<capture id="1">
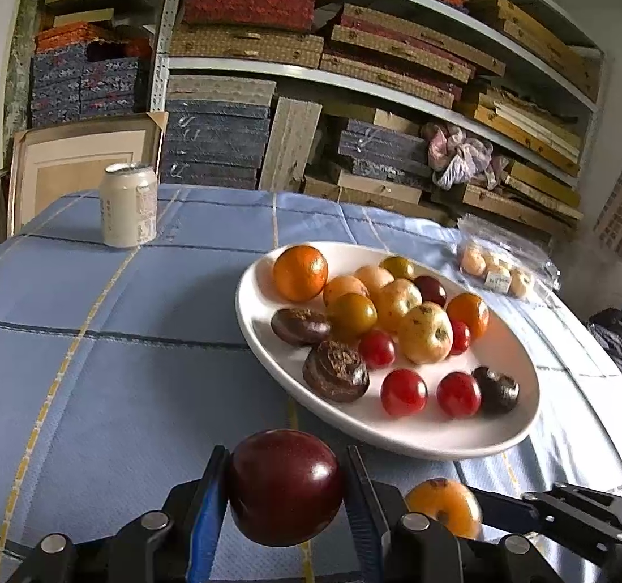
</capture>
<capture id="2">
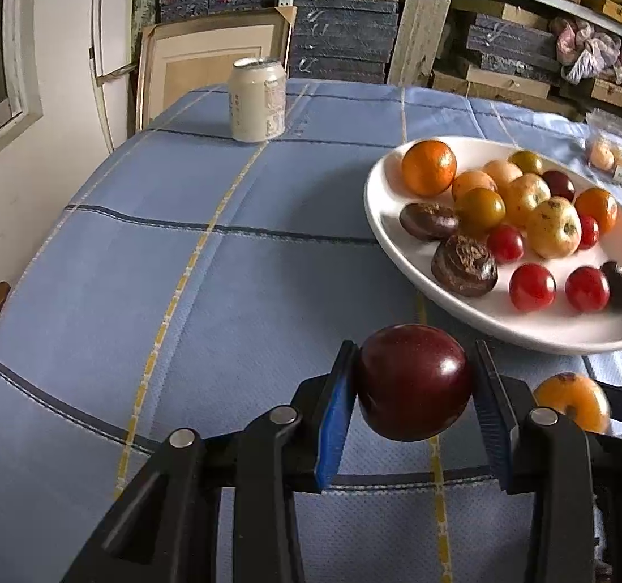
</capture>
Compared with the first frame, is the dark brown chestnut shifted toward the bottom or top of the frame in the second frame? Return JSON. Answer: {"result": "top"}
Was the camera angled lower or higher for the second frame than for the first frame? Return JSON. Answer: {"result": "lower"}
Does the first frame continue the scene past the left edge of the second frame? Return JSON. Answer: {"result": "no"}
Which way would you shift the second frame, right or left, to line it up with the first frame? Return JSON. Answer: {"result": "left"}
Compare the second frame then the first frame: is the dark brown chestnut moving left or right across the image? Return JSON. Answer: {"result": "left"}
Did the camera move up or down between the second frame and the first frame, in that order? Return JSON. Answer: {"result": "up"}
